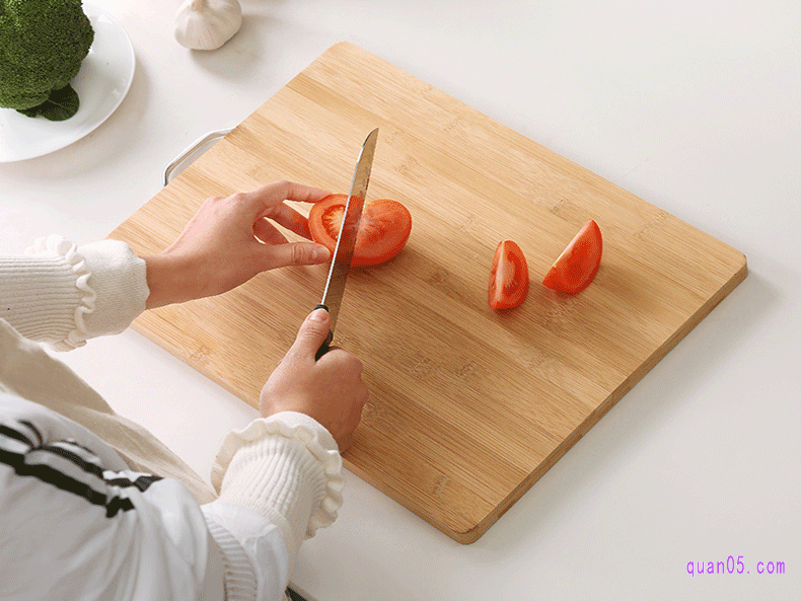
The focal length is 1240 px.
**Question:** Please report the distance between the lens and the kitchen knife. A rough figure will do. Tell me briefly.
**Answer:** 36 inches, roughly.

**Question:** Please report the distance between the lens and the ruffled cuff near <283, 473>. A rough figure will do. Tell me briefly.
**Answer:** 31 inches, roughly.

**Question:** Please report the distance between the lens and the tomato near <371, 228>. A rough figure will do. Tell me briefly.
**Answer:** 37 inches, roughly.

